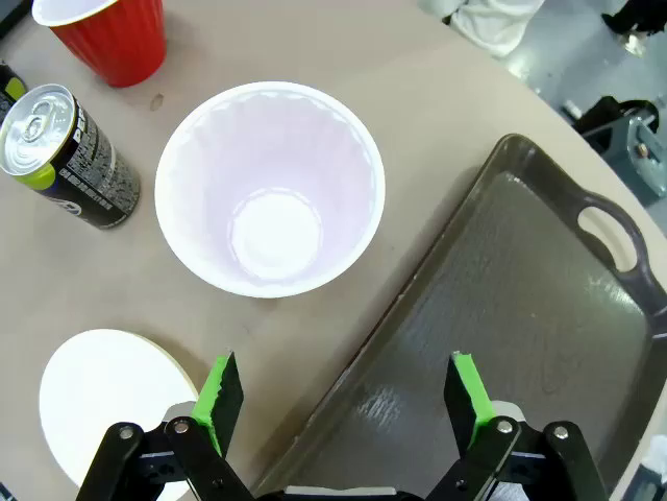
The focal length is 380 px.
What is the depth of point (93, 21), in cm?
16.4
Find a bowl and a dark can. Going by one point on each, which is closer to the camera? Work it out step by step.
Bowl: at (269, 182), depth: about 23.9 cm
Dark can: at (54, 150), depth: about 13.4 cm
Comparison: 13.4 < 23.9
Closer: dark can
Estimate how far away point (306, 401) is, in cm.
23.8
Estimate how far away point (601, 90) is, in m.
1.264
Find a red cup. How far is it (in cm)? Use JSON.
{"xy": [117, 36], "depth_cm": 19.1}
